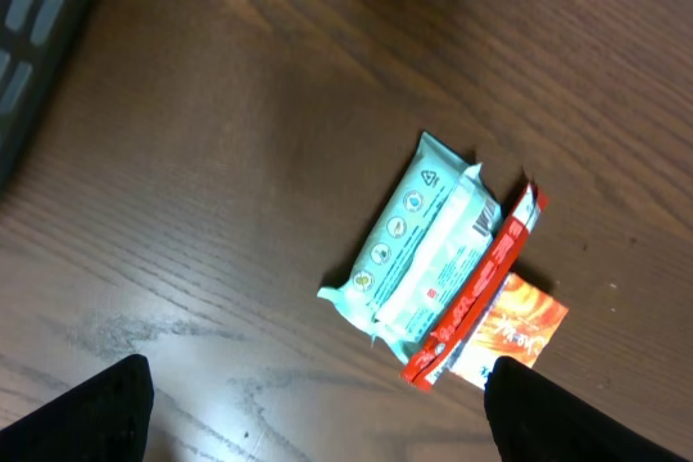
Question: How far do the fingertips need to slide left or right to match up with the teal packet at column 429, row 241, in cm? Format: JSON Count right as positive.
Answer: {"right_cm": 6.9}

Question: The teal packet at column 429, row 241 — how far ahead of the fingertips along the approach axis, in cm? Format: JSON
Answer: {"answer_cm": 15.4}

